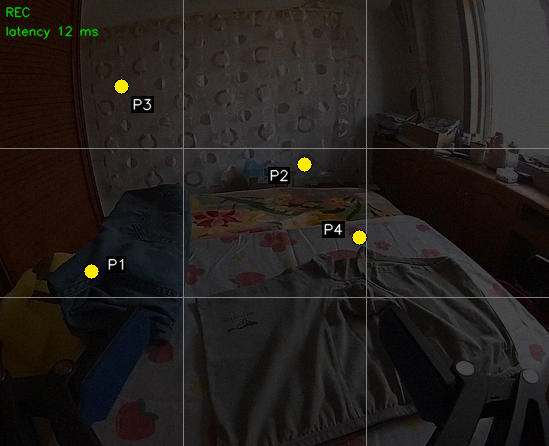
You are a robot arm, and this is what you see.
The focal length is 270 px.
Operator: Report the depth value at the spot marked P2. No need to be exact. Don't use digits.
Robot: seven feet
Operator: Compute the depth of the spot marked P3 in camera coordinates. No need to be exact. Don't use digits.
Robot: five feet
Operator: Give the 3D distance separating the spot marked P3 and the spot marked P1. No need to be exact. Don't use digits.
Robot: six feet
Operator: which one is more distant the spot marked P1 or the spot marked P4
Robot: the spot marked P4
